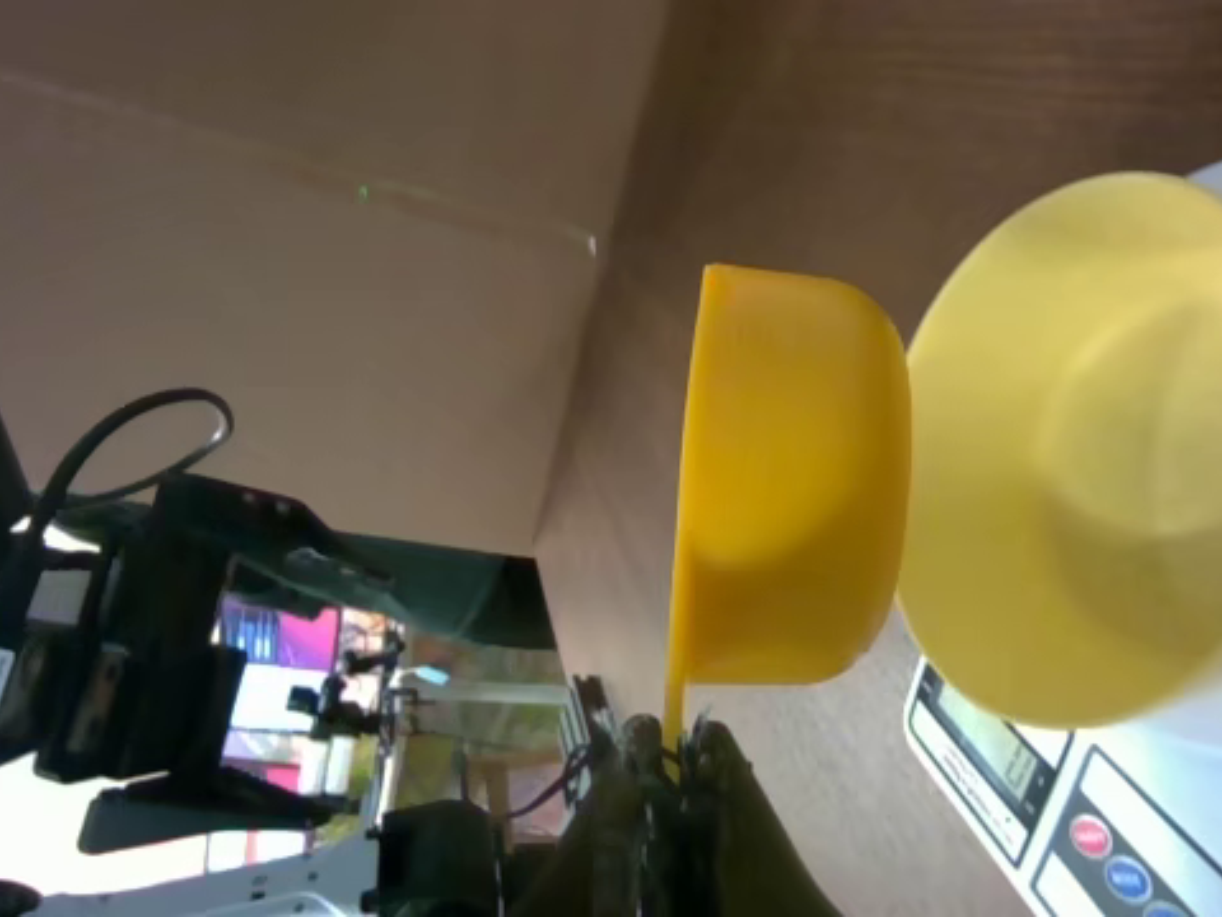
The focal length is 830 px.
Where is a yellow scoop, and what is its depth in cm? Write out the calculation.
Location: (793, 480)
Endpoints: (681, 500), (902, 515)
Size in the image = sqrt((902 - 681)^2 + (515 - 500)^2) = 222 px
True size: about 2.8 cm
Distance = focal length * true size / size in the image = 830 * 2.8 / 222 = 10.5 cm
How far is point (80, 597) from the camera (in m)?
0.30
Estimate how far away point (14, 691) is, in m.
0.26
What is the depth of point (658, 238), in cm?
76.7
